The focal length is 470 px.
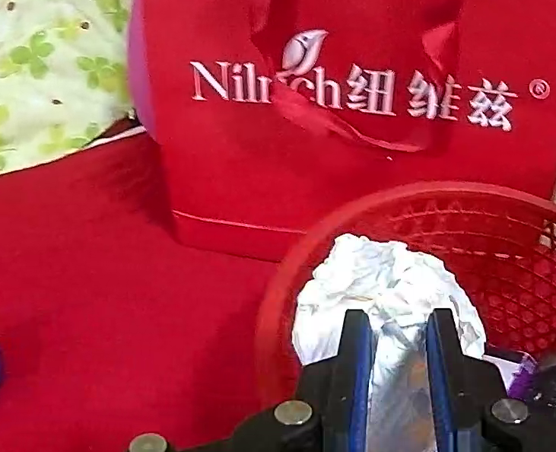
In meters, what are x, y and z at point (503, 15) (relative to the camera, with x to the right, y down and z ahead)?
(0.146, -0.143, 0.263)

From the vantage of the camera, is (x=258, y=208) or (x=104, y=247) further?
(x=104, y=247)

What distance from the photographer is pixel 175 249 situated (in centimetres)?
49.6

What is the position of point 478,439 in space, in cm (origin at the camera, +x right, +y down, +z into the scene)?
(3.2, 3.7, 6.8)

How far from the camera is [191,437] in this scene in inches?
13.04

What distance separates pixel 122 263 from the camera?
1.620 feet

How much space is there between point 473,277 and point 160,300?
28.9 centimetres

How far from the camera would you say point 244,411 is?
0.344 m

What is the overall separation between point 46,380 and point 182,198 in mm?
225

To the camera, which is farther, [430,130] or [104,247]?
[104,247]

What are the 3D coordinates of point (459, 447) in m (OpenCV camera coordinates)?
(0.028, 0.037, 0.067)

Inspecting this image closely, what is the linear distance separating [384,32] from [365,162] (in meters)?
0.109

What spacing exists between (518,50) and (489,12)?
0.114ft

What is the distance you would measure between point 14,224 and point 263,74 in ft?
1.475

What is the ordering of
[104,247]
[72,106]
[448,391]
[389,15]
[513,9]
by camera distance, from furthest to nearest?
1. [72,106]
2. [104,247]
3. [389,15]
4. [513,9]
5. [448,391]

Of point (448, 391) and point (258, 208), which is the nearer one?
point (448, 391)

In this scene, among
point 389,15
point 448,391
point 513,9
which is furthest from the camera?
point 389,15

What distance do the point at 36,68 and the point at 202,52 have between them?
0.649 m

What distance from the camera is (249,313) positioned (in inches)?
16.54

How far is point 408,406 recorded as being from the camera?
0.111 meters

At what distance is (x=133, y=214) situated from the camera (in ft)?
1.841

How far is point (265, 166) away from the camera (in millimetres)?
405

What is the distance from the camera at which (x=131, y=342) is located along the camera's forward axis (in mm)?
410
